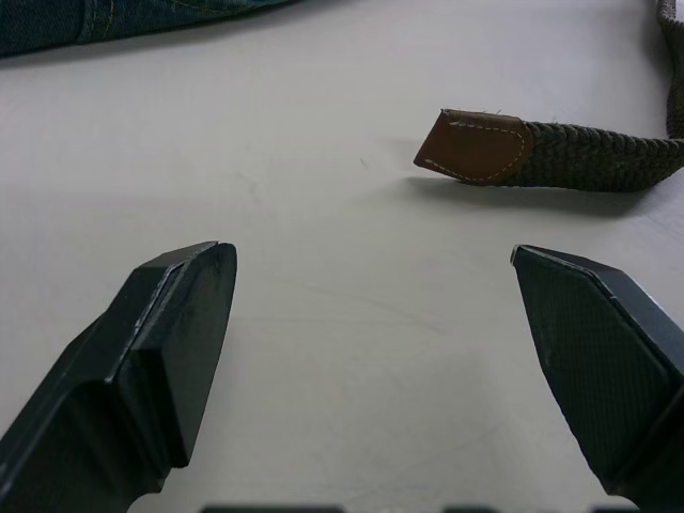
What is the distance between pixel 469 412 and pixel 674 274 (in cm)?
9.3

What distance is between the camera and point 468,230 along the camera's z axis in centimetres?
14.4

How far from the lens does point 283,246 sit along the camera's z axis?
132mm

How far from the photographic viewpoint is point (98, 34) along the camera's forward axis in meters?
0.192

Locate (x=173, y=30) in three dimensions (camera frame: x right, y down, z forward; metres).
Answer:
(-0.083, -0.113, 0.210)

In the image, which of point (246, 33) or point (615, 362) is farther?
point (246, 33)

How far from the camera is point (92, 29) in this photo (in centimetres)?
18.9

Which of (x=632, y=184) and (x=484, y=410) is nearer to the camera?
(x=484, y=410)

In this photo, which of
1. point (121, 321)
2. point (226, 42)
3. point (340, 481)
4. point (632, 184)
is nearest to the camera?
point (121, 321)

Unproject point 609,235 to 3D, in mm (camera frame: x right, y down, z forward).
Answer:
(96, -7, 148)

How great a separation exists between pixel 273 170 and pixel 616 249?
0.125 m

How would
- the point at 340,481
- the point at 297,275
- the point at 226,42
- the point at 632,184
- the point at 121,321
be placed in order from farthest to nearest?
the point at 226,42
the point at 632,184
the point at 297,275
the point at 340,481
the point at 121,321

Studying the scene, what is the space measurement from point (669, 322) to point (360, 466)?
6.7 centimetres

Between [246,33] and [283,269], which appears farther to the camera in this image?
[246,33]

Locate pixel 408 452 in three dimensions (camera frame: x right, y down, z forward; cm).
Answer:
(1.6, 4.6, 9.7)

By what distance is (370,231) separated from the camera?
140mm

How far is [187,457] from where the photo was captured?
0.221 feet

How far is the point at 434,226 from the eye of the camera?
5.66 inches

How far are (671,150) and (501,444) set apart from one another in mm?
132

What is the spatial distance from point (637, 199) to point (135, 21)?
0.232 m

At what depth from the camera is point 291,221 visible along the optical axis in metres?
0.139

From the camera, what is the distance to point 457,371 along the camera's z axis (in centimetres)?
10.9

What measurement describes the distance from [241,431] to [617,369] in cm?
7.5
